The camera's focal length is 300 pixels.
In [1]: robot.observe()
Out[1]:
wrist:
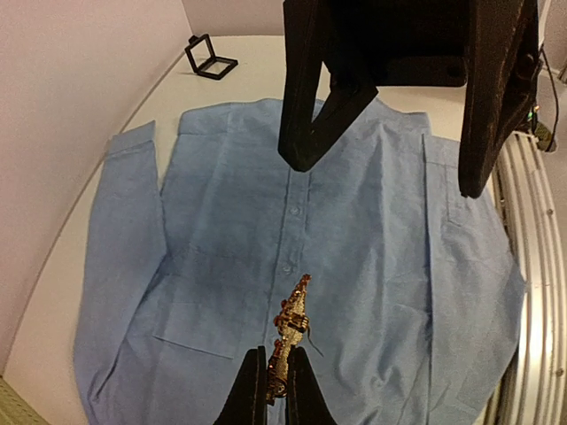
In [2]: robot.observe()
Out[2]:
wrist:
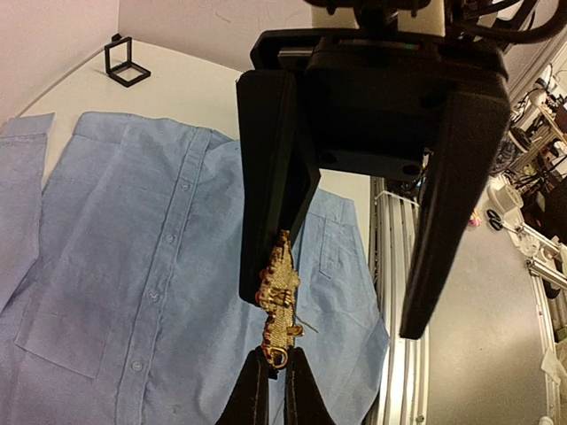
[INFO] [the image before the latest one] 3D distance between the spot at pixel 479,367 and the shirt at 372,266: 18.8 cm
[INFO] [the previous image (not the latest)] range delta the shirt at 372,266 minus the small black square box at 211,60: -30.8 cm
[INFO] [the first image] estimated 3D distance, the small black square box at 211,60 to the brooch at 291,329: 68.9 cm
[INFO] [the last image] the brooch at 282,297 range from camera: 9.7 cm
